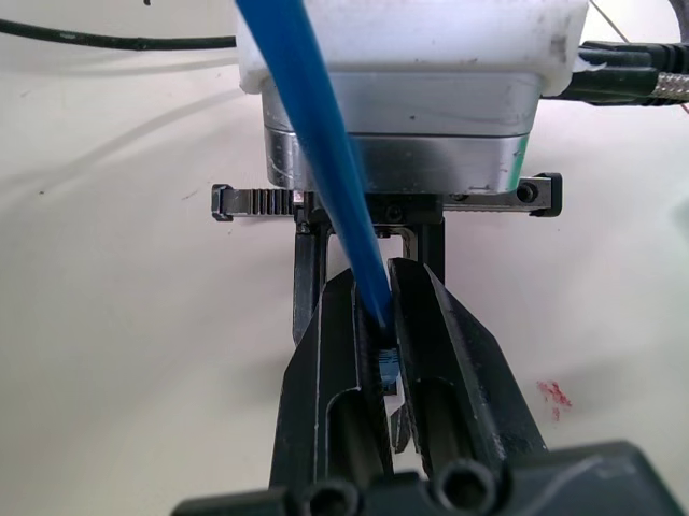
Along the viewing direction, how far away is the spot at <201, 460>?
152 millimetres
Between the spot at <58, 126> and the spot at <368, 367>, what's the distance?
212 millimetres
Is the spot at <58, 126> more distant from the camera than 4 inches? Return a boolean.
True
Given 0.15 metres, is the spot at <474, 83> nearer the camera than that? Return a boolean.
True
